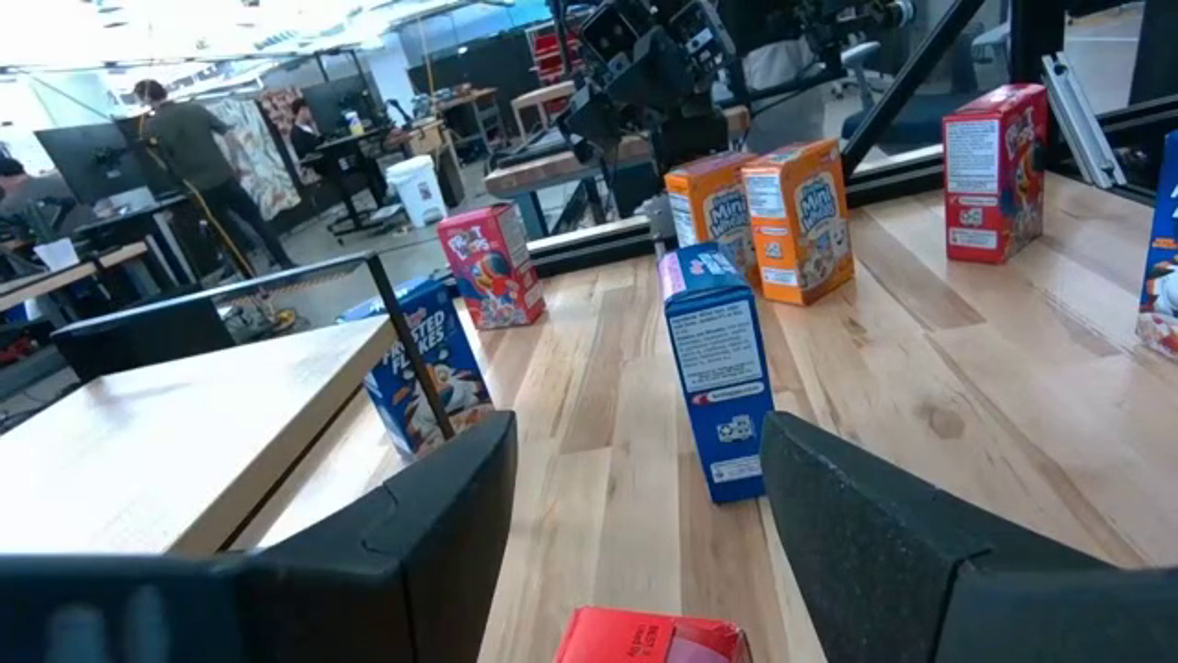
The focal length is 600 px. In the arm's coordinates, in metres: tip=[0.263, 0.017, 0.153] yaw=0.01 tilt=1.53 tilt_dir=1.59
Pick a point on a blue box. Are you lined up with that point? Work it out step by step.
Blue box: at (709, 306)
Where the gripper would land if lowered vertically: (697, 605)
Offset right in the image ≈ 0.032 m
Offset up in the image ≈ 0.166 m
Image right, in the arm's axes = (cos(yaw), sin(yaw)) = (cos(0.01), sin(0.01)) = (1.000, 0.010)
Image up, in the arm's axes = (-sin(yaw), cos(yaw)) = (-0.010, 1.000)
Move = offset right × image right + offset up × image up = 0.032 × (1.000, 0.010) + 0.166 × (-0.010, 1.000) = (0.030, 0.166) m
Goal = tip + move = (0.263, 0.017) + (0.030, 0.166) = (0.293, 0.183) m
Distance to move = √(0.030² + 0.166²) = 0.169 m
Lined up (within 0.02 m)? 0.169 ≥ 0.02, so no
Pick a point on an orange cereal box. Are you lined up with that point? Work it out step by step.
Orange cereal box: at (796, 190)
Where the gripper would land if lowered vertically: (697, 605)
Offset right in the image ≈ 0.139 m
Offset up in the image ≈ 0.386 m
Image right, in the arm's axes = (cos(yaw), sin(yaw)) = (cos(0.01), sin(0.01)) = (1.000, 0.010)
Image up, in the arm's axes = (-sin(yaw), cos(yaw)) = (-0.010, 1.000)
Move = offset right × image right + offset up × image up = 0.139 × (1.000, 0.010) + 0.386 × (-0.010, 1.000) = (0.135, 0.387) m
Goal = tip + move = (0.263, 0.017) + (0.135, 0.387) = (0.398, 0.404) m
Distance to move = √(0.135² + 0.387²) = 0.410 m
Lined up (within 0.02 m)? 0.410 ≥ 0.02, so no
